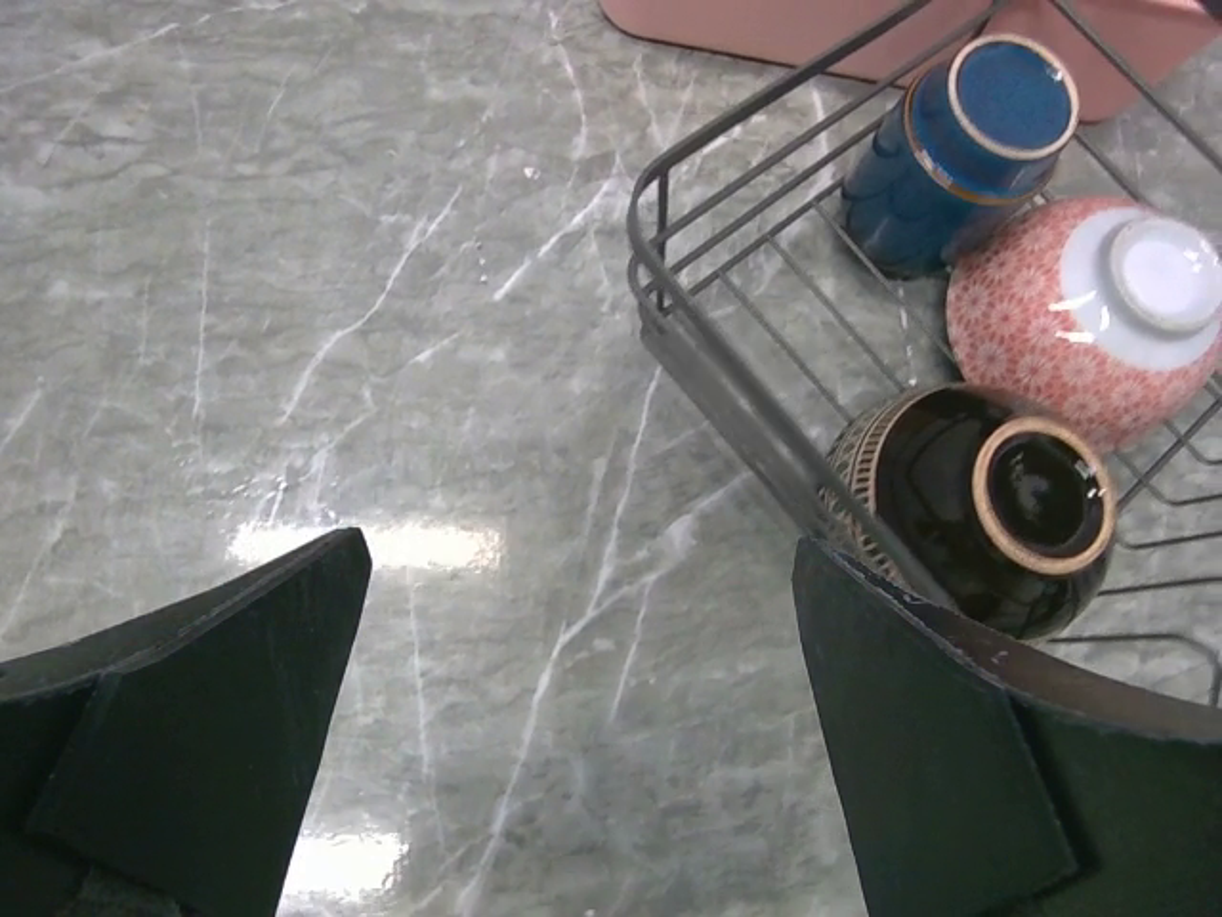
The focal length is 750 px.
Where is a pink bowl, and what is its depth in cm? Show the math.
Pixel: (1083, 310)
Endpoints: (976, 250), (1210, 371)
Apparent size = sqrt((1210 - 976)^2 + (371 - 250)^2) = 263 px
True size: about 10.2 cm
Distance from the camera = focal length * true size / apparent size = 750 * 10.2 / 263 = 29.1 cm
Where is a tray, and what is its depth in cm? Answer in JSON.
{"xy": [774, 323], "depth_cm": 34.7}
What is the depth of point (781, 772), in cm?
30.1
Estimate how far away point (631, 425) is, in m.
0.33
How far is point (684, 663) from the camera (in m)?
0.31
